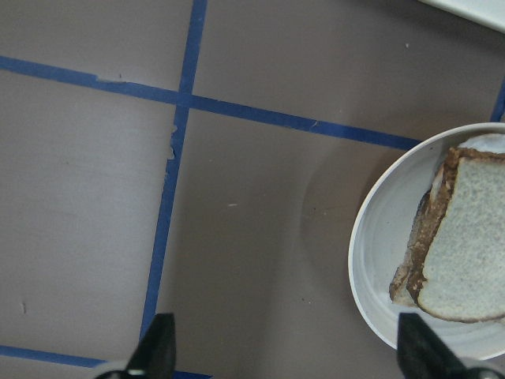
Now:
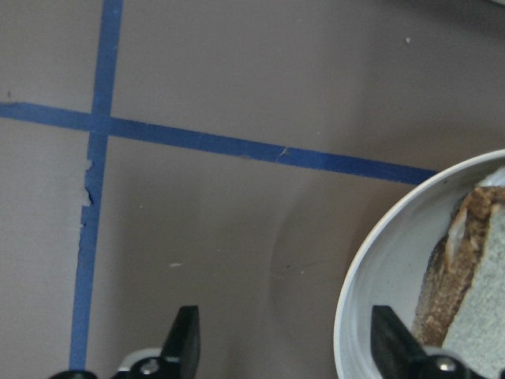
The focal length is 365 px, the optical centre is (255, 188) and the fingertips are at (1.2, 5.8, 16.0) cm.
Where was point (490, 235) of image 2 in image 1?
[458, 179]
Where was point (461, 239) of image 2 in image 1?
[440, 185]
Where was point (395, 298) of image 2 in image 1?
[393, 235]
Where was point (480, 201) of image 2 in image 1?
[452, 156]
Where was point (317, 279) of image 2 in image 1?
[335, 219]
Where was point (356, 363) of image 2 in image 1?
[362, 280]
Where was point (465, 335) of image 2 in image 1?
[441, 253]
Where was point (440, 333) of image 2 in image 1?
[424, 251]
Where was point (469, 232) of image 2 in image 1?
[445, 179]
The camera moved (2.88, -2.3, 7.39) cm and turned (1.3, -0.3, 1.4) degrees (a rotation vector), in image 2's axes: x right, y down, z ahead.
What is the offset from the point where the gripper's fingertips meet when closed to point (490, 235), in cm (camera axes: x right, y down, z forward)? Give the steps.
In image 1: (458, 179)
Lens distortion: small
Corrected for the turn = (458, 179) rotated by (-1.3, 0.3, -1.4) degrees = (460, 182)
Disparity in y = 182 − 235 = -53 px
Pixels from centre = 182 − 188 = -6 px
Depth = (focal length × move down − pixels from centre × move ahead) ÷ disparity = (365 × (-2.3) − (-6) × 7.39) ÷ (-53) = (-839.5 − (-44.34)) ÷ (-53) = -795.16 ÷ (-53) = 15.0 cm
Right of the camera = (x − centre x) × depth ÷ focal length = (490 − 255) × 15.0 ÷ 365 = 9.7 cm
Down from the camera = (y − centre y) × depth ÷ focal length = (235 − 188) × 15.0 ÷ 365 = 1.9 cm
Offset = (right, down, depth) − fingertips = (9.7, 1.9, 15.0) − (1.2, 5.8, 16.0) = (8.5, -3.9, -1.0) cm
Between the fingers? no
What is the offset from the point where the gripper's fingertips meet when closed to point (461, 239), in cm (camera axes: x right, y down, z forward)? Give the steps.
In image 1: (440, 185)
Lens distortion: small
Corrected for the turn = (440, 185) rotated by (-1.3, 0.3, -1.4) degrees = (442, 189)
Disparity in y = 189 − 239 = -50 px
Pixels from centre = 189 − 188 = 1 px
Depth = (focal length × move down − pixels from centre × move ahead) ÷ disparity = (365 × (-2.3) − 1 × 7.39) ÷ (-50) = (-839.5 − 7.39) ÷ (-50) = -846.89 ÷ (-50) = 16.9 cm
Right of the camera = (x − centre x) × depth ÷ focal length = (461 − 255) × 16.9 ÷ 365 = 9.5 cm
Down from the camera = (y − centre y) × depth ÷ focal length = (239 − 188) × 16.9 ÷ 365 = 2.4 cm
Offset = (right, down, depth) − fingertips = (9.5, 2.4, 16.9) − (1.2, 5.8, 16.0) = (8.3, -3.4, 0.9) cm
Between the fingers? no
